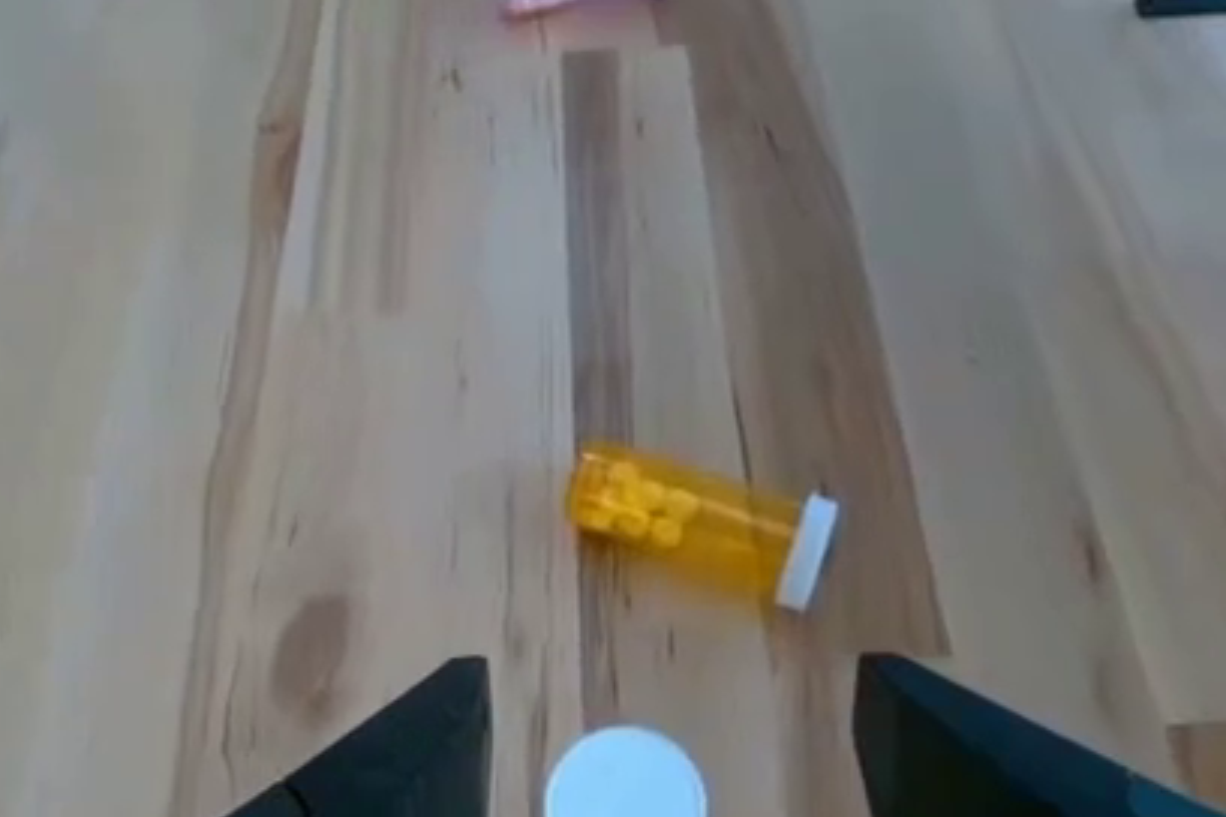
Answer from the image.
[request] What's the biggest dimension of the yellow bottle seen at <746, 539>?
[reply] 62 mm.
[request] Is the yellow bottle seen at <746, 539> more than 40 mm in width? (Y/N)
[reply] N.
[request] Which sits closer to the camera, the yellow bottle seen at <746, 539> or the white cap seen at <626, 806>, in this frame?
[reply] The white cap.
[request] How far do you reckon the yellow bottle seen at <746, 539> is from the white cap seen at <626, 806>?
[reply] 91 mm.
